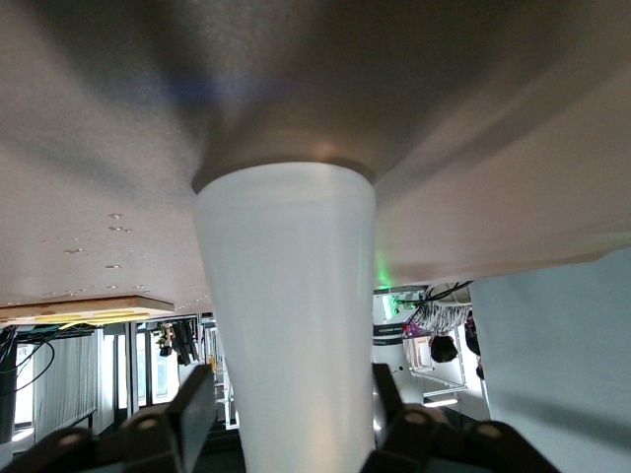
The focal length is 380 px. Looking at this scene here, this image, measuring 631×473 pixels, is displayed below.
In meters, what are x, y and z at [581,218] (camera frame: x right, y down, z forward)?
(0.199, -0.015, 0.285)

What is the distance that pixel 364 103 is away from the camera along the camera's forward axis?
0.092 metres

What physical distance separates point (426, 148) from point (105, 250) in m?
0.197

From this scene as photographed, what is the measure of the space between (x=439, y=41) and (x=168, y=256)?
0.788 feet

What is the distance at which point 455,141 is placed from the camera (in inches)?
4.68

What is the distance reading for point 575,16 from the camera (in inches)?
2.70

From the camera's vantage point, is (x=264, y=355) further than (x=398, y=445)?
Yes

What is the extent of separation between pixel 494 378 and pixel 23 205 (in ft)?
7.403

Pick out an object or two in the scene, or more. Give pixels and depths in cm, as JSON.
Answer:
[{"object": "sauce", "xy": [292, 325], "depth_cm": 11.7}]

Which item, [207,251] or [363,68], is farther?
[207,251]

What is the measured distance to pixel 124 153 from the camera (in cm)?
10.4

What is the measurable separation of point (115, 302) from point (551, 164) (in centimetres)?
54.2

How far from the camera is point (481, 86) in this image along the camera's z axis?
0.089 metres

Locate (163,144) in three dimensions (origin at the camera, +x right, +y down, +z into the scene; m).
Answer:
(-0.041, -0.025, 0.101)

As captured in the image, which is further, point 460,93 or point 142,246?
point 142,246

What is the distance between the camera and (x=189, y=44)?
0.217 feet

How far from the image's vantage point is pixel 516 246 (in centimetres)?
43.1

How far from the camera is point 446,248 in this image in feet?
1.252
